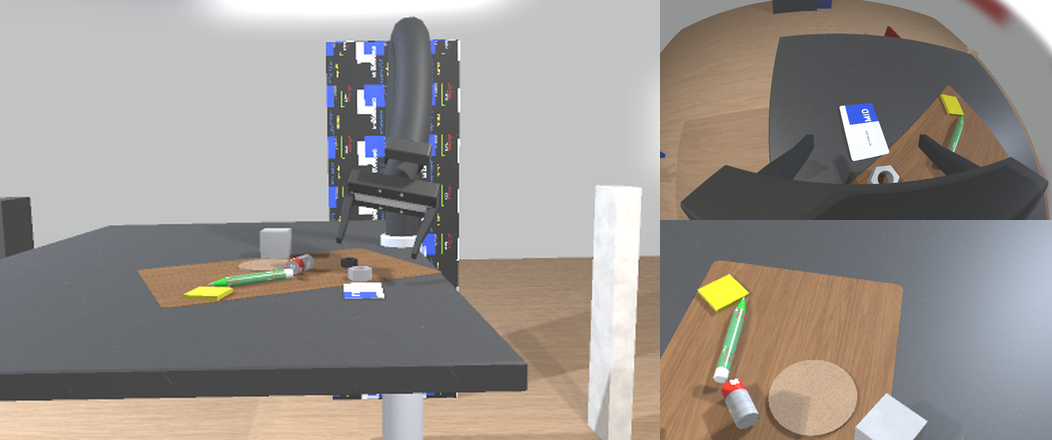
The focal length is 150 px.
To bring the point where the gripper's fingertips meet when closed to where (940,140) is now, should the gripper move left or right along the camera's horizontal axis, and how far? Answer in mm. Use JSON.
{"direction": "right", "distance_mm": 134}

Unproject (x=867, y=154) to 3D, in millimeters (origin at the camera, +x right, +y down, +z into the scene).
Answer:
(15, 58, 190)

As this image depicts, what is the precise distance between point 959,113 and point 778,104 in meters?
0.345

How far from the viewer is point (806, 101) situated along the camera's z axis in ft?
0.720

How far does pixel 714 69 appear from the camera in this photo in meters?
1.206

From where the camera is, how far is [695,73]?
3.605 feet

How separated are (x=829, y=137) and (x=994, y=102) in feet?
1.806

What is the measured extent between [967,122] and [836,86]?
290 millimetres

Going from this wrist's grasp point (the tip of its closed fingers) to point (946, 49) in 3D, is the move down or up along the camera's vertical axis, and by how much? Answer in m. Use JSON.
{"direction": "up", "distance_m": 0.275}

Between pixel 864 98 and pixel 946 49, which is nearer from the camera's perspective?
pixel 864 98

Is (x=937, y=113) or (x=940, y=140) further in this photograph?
(x=937, y=113)

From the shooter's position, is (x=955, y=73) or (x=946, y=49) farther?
(x=946, y=49)

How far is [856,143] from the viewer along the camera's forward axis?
196 mm

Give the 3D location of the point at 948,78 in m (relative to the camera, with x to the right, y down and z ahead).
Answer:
(0.253, -0.087, 0.349)

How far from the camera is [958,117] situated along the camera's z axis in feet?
0.880

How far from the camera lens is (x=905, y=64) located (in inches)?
13.05

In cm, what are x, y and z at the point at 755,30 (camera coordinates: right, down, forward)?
(-161.8, -127.3, 176.7)

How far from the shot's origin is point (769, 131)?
0.180 meters

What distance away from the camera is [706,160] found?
709mm

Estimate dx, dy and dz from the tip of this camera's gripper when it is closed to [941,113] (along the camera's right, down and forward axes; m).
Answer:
(0.158, -0.023, 0.121)

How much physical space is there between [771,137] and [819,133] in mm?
67

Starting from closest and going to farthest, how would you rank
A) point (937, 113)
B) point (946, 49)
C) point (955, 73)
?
1. point (937, 113)
2. point (955, 73)
3. point (946, 49)

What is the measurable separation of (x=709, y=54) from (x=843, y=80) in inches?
100.07

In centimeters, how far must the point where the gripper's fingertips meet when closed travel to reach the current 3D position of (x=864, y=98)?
11.5

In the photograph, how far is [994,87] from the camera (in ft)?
1.434

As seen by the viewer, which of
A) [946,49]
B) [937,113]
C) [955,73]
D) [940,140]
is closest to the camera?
[940,140]

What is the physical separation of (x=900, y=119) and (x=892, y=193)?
0.207 meters
